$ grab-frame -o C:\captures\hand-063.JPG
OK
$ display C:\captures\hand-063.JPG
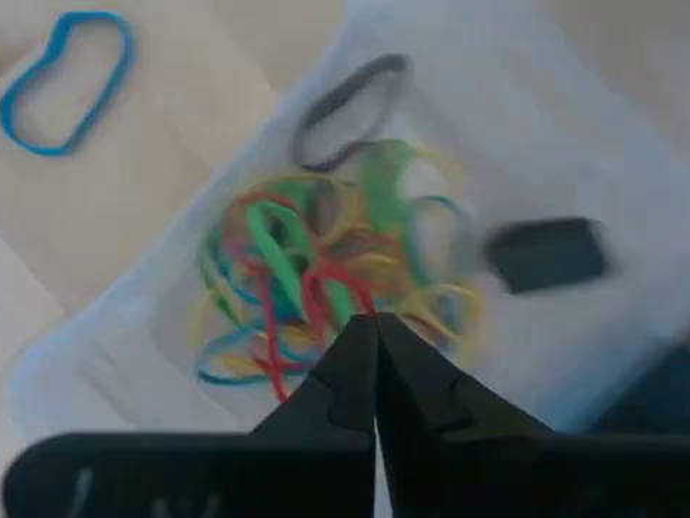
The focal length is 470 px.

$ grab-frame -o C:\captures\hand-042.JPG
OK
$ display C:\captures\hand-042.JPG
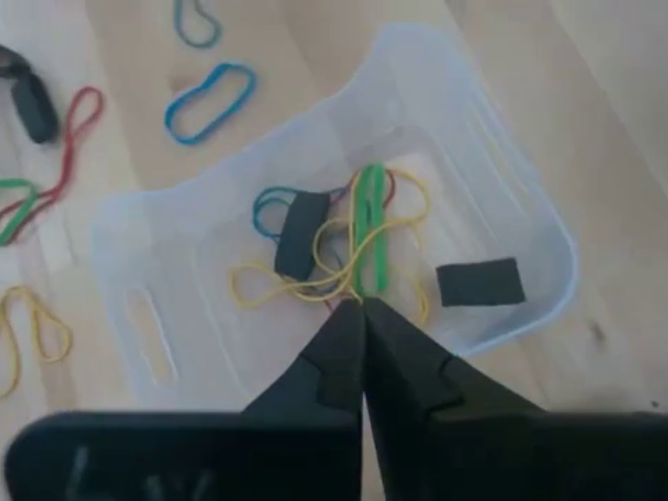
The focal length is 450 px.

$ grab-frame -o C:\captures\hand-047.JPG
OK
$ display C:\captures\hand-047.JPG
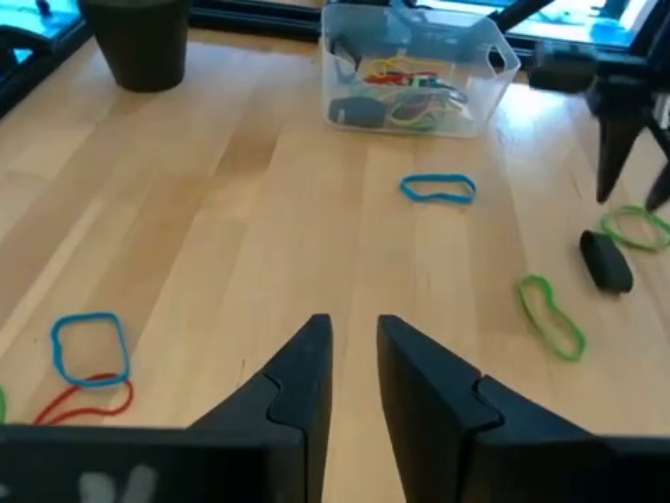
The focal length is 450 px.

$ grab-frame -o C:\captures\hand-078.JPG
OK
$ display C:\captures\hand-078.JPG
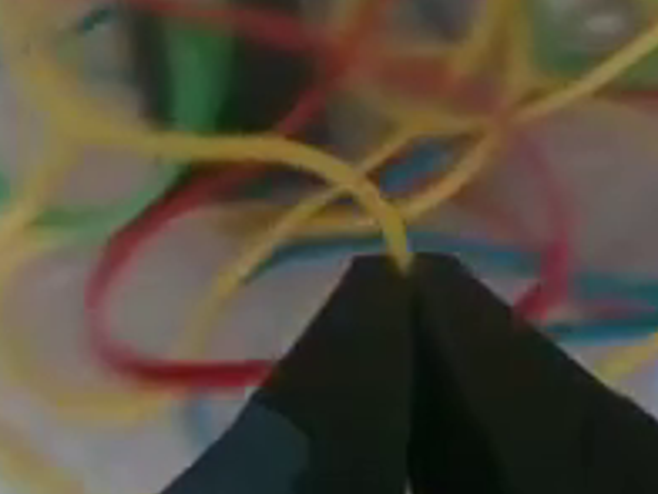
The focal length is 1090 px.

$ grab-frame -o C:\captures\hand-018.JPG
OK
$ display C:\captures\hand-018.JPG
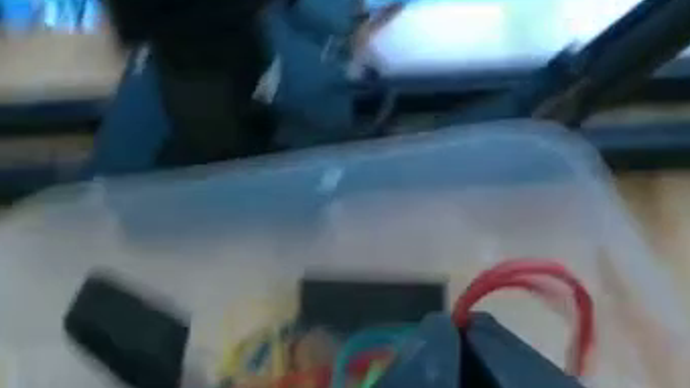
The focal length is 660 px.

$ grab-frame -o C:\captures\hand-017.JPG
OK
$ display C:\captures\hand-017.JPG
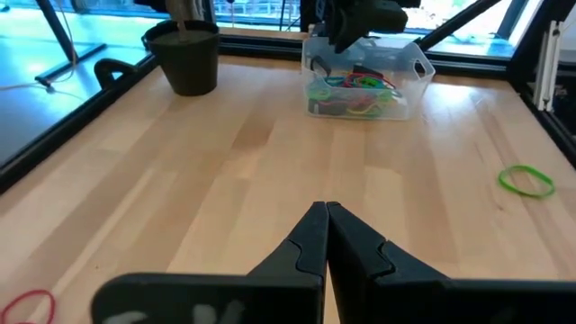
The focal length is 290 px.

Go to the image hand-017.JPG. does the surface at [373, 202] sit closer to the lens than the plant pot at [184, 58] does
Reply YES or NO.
YES
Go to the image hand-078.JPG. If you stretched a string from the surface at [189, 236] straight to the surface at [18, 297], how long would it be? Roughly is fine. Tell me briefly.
roughly 1 inch
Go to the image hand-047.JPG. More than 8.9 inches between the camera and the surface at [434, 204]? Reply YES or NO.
YES
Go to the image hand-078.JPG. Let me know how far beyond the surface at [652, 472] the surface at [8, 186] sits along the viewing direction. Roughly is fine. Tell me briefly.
Approximately 3 inches.
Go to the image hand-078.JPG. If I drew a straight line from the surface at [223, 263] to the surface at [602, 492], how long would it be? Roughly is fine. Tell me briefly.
I'd say 3 inches.
